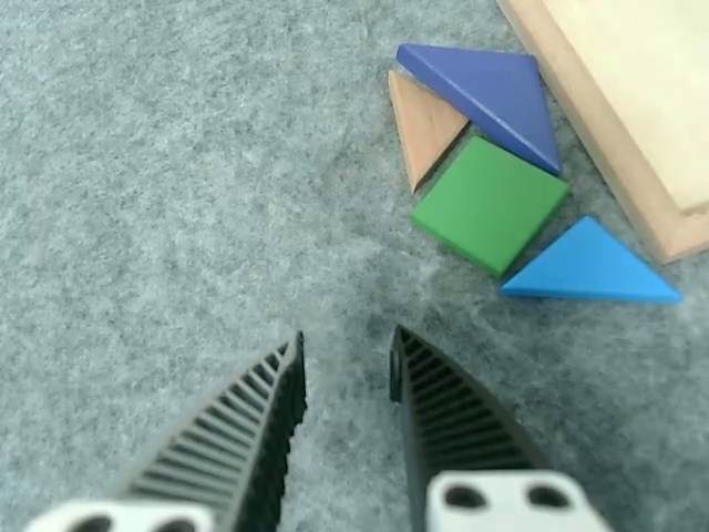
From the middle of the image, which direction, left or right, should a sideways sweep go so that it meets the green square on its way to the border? Right.
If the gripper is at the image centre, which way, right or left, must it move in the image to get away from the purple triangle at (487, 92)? Left.
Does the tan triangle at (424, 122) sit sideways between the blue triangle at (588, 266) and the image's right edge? No.
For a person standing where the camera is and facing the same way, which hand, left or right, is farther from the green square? Left.
